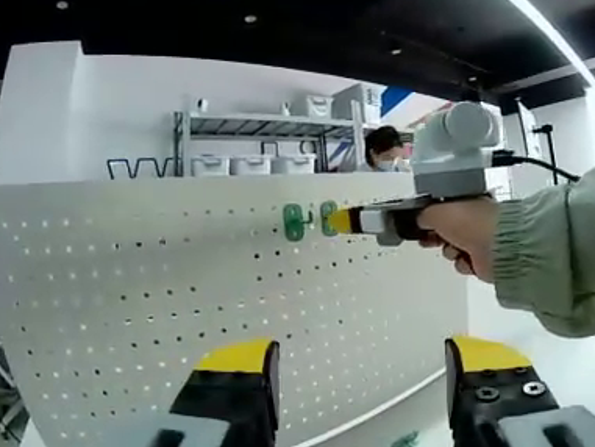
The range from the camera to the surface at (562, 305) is 16 centimetres.
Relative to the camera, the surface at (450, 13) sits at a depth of 254 centimetres.
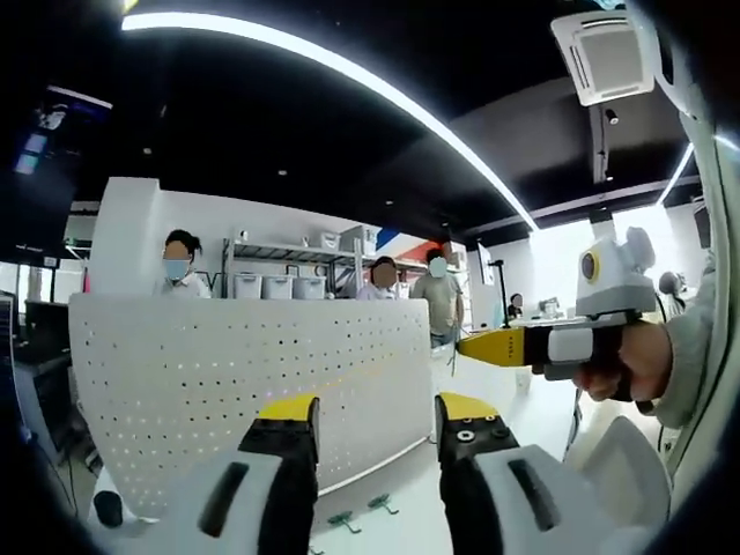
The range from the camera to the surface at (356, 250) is 297 centimetres.
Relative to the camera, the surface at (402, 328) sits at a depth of 52 centimetres.
